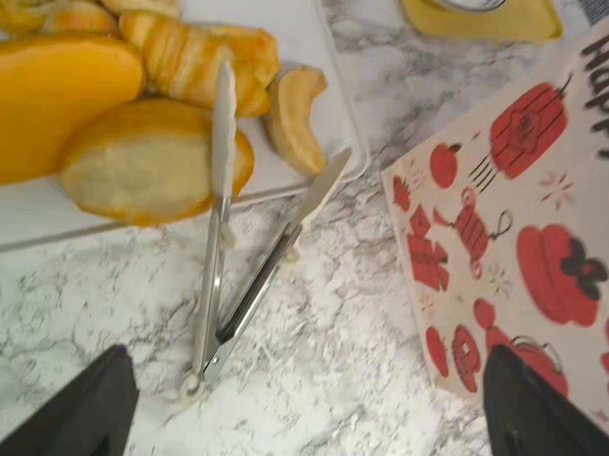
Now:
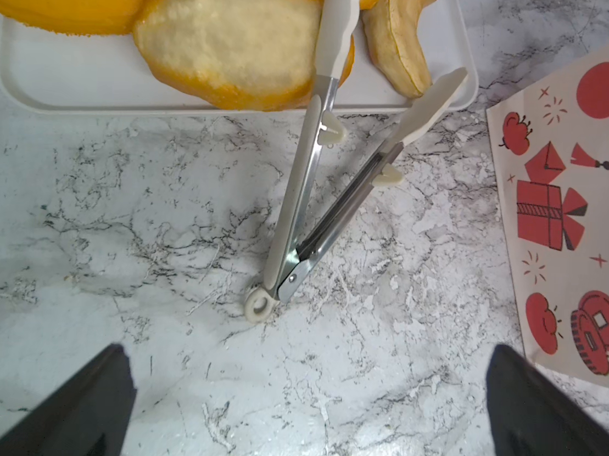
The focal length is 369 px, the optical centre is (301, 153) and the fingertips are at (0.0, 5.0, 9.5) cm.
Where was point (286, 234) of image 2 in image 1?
[204, 325]
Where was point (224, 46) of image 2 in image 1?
[133, 186]
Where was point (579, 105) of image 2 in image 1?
[432, 176]
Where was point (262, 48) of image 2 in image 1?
[165, 180]
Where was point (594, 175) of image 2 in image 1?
[447, 232]
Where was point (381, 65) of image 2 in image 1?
[282, 155]
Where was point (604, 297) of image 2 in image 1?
[465, 330]
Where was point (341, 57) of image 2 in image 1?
[228, 181]
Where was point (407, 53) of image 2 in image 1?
[301, 144]
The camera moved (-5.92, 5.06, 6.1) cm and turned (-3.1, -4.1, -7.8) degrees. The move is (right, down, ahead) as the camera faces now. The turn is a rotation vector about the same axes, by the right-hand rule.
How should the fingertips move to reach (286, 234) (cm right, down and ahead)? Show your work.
Same point in image 1: (204, 325)
Lens distortion: small
Corrected for the turn = (204, 325) rotated by (3.1, 4.1, 7.8) degrees = (213, 286)
Disparity in x = 213 - 286 = -73 px
Pixels from centre = 213 - 301 = -88 px
Depth = (focal length * move right - pixels from centre * move ahead) / disparity = (369 * (-5.92) - (-88) * 6.1) / (-73) = (-2184.48 - (-536.8)) / (-73) = -1647.68 / (-73) = 22.6 cm
Right of the camera ~ -0.9 cm
Down from the camera ~ 4.7 cm
Offset = (right, down, depth) - fingertips = (-0.9, 4.7, 22.6) - (0.0, 5.0, 9.5) = (-0.9, -0.3, 13.1) cm
Between the fingers? no
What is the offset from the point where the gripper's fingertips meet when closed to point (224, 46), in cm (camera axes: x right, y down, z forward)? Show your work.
Same point in image 1: (133, 186)
Lens distortion: small, but non-square pixels can throw off triangulation
Estimated depth ~ 21.8 cm
Right of the camera ~ -4.5 cm
Down from the camera ~ -5.9 cm
Offset = (right, down, depth) - fingertips = (-4.5, -5.9, 21.8) - (0.0, 5.0, 9.5) = (-4.5, -10.9, 12.3) cm
Between the fingers? no
